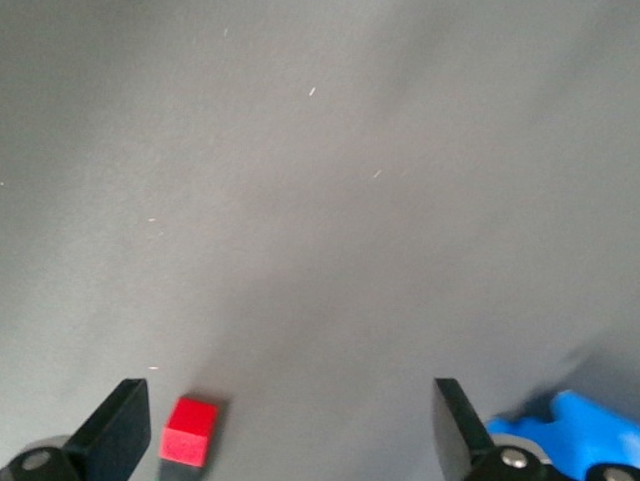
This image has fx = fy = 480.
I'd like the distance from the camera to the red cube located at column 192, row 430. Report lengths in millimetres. It's about 377 mm away.
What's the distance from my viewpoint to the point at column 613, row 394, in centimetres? Maybe 39.3 cm.
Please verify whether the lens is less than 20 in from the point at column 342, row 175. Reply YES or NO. YES
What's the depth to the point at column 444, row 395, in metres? That's 0.137 m.
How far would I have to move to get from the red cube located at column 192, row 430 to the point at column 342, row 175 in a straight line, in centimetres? It comes to 22.9 cm.
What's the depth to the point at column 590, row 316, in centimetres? The camera is 36.4 cm from the point at column 590, row 316.
